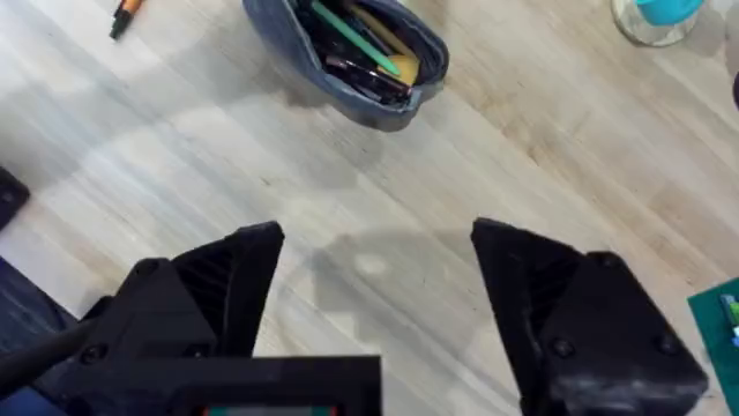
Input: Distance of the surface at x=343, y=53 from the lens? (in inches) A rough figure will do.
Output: Around 17 inches.
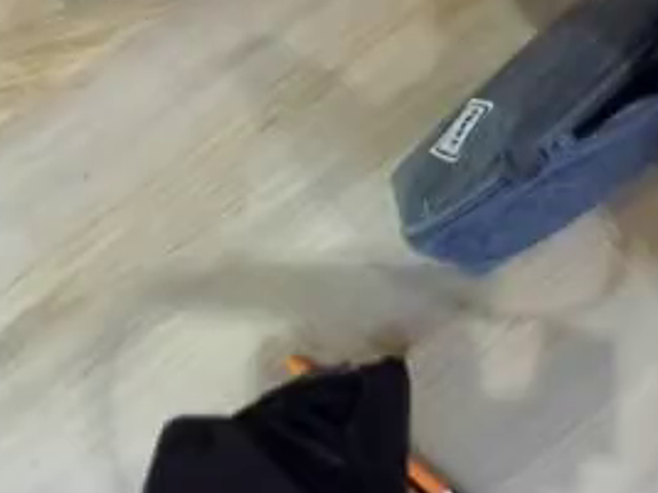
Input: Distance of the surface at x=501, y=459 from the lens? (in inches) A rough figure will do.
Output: Around 19 inches.
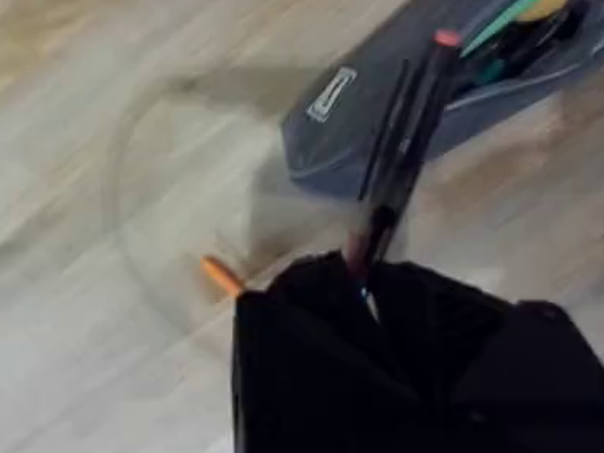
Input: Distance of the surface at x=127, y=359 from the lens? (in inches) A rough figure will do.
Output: Around 18 inches.
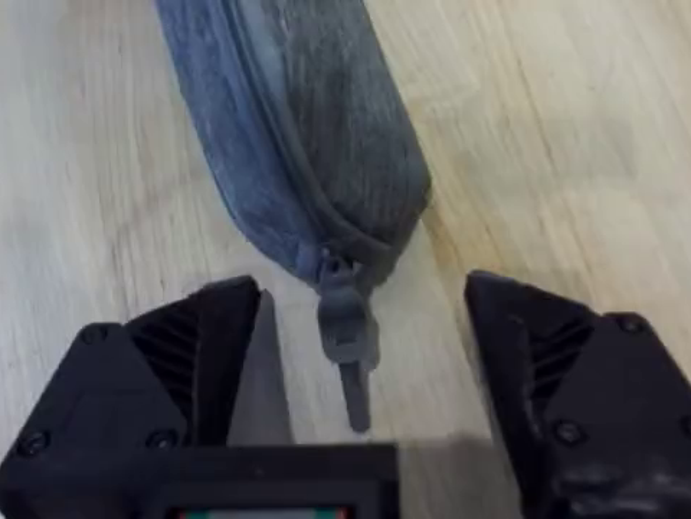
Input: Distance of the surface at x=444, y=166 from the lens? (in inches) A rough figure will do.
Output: Around 9 inches.
